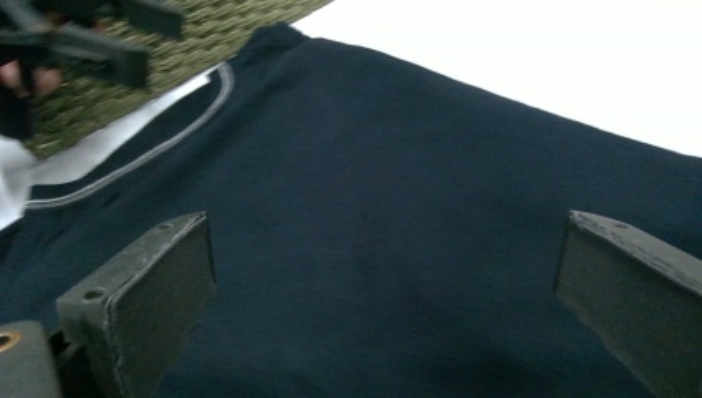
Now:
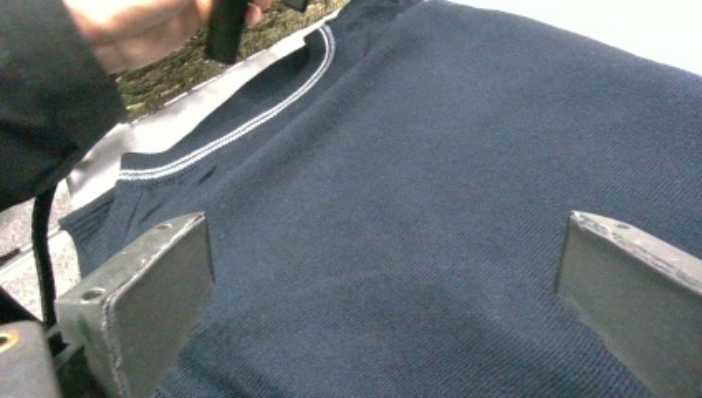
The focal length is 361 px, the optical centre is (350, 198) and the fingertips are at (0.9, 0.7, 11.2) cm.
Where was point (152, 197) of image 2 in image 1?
[58, 223]
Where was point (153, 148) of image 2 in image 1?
[61, 179]
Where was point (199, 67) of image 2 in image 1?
[112, 105]
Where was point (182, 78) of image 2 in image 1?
[96, 116]
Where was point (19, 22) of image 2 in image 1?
out of view
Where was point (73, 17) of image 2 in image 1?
out of view
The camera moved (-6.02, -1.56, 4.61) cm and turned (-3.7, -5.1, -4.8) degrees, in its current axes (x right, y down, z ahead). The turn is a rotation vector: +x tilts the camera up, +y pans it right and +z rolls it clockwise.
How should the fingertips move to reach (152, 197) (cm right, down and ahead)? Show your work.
In image 1: (58, 223)
Lens distortion: small
Corrected for the turn = (58, 223) rotated by (3.7, 5.1, 4.8) degrees = (108, 177)
Disparity in x = 108 - 152 = -44 px
Pixels from centre = 108 - 350 = -242 px
Depth = (focal length * move right - pixels from centre * move ahead) / disparity = (361 * (-6.02) - (-242) * 4.61) / (-44) = (-2173.22 - (-1115.62)) / (-44) = -1057.6 / (-44) = 24.0 cm
Right of the camera = (x - centre x) * depth / focal length = (152 - 350) * 24.0 / 361 = -13.2 cm
Down from the camera = (y - centre y) * depth / focal length = (197 - 198) * 24.0 / 361 = -0.1 cm
Offset = (right, down, depth) - fingertips = (-13.2, -0.1, 24.0) - (0.9, 0.7, 11.2) = (-14.1, -0.8, 12.8) cm
Between the fingers? no
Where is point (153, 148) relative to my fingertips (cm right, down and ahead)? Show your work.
In image 1: (61, 179)
Lens distortion: small
Corrected for the turn = (61, 179) rotated by (3.7, 5.1, 4.8) degrees = (112, 136)
Disparity in x = 112 - 153 = -41 px
Pixels from centre = 112 - 350 = -238 px
Depth = (focal length * move right - pixels from centre * move ahead) / disparity = (361 * (-6.02) - (-238) * 4.61) / (-41) = (-2173.22 - (-1097.18)) / (-41) = -1076.04 / (-41) = 26.2 cm
Right of the camera ~ -14.5 cm
Down from the camera ~ -3.6 cm
Offset = (right, down, depth) - fingertips = (-14.5, -3.6, 26.2) - (0.9, 0.7, 11.2) = (-15.4, -4.3, 15.0) cm
Between the fingers? no
